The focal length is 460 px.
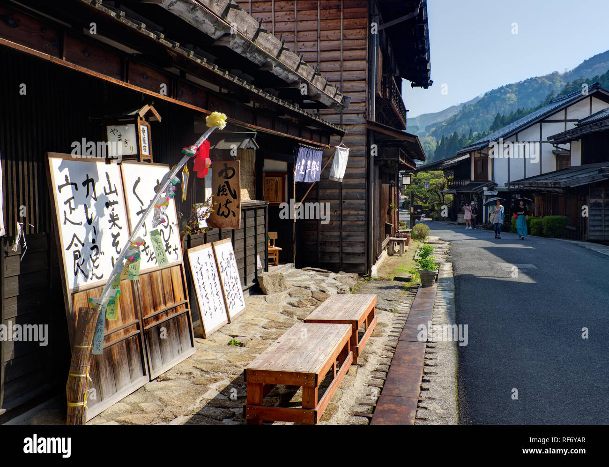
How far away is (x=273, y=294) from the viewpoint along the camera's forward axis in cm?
1137

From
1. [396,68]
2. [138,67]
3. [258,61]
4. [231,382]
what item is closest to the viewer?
[138,67]

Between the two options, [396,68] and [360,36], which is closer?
[360,36]

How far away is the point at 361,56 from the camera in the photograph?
15203 millimetres

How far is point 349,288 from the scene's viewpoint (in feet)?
42.1

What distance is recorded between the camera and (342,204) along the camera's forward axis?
1555 centimetres

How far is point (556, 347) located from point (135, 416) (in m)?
6.83

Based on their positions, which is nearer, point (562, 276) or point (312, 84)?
point (312, 84)

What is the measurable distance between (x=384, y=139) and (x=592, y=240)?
17.0 m

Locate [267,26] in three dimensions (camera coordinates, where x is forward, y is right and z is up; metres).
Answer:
(15.91, -1.29, 7.17)

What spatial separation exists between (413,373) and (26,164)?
5730mm

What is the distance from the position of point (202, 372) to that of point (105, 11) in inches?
186

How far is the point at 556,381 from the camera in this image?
6.40 meters

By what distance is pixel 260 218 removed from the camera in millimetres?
12062

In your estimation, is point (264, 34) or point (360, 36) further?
point (360, 36)

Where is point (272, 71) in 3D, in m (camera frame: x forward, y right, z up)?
(8.52, -0.59, 2.99)

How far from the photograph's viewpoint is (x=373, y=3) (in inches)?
589

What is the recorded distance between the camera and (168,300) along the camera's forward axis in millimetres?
6781

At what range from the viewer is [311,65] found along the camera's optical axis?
52.0 ft

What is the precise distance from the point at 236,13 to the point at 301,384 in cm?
549

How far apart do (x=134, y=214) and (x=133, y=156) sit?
0.84m

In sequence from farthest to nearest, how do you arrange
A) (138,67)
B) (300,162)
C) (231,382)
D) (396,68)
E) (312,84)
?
(396,68) > (300,162) > (312,84) > (231,382) > (138,67)

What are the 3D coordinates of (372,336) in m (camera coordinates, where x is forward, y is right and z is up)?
(8.97, 1.33, -2.01)
